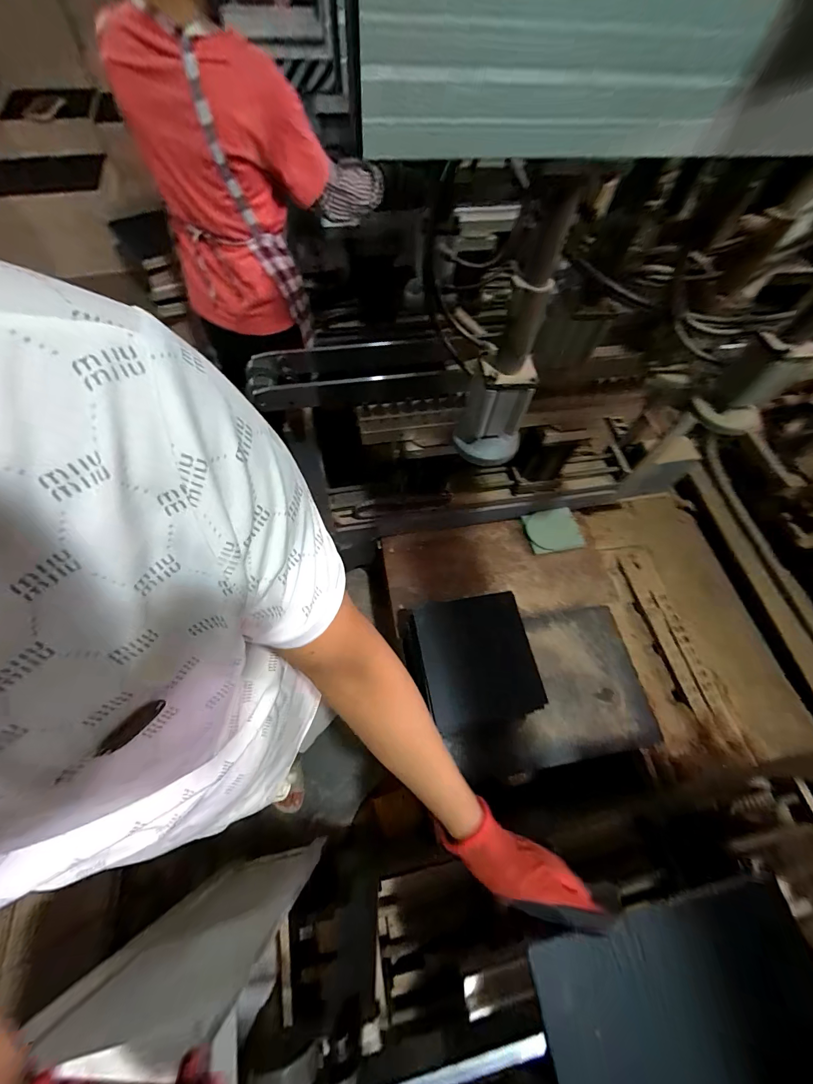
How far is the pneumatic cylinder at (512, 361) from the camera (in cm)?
45.3
